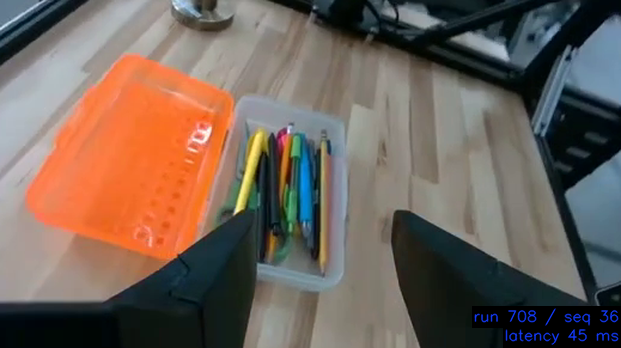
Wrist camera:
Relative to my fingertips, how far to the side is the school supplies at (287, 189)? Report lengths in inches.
0.8 left
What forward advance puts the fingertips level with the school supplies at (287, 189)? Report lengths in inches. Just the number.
10.8
